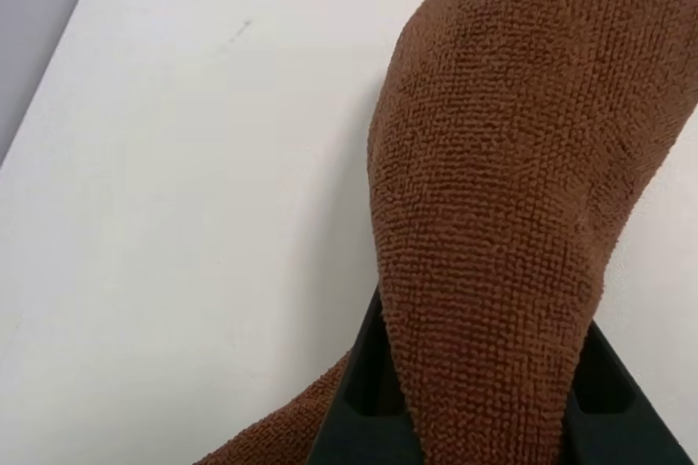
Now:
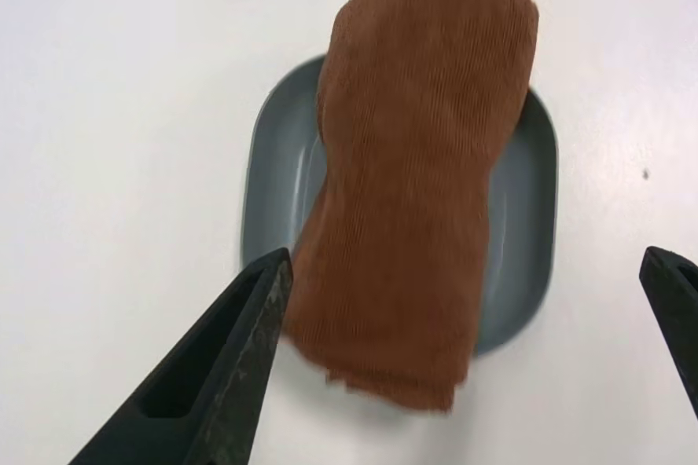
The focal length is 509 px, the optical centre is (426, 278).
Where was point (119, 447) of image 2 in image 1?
on the gripper
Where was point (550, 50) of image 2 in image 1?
out of view
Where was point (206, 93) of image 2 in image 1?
out of view
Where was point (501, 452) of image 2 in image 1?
out of view
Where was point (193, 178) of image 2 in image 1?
out of view
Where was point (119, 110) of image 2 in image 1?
out of view
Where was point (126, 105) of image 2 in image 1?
out of view
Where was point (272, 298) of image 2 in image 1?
on the gripper
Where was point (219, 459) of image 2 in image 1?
on the gripper
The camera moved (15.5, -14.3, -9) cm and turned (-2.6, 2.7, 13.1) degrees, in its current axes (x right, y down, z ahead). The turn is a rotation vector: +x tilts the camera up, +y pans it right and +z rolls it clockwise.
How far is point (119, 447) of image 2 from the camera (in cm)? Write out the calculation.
In image 1: it moves with the camera, so can't triangulate
Depth by eye ~ 7.0 cm
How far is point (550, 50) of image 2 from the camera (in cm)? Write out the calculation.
In image 1: out of view, so can't triangulate
Depth by eye ~ 24.9 cm
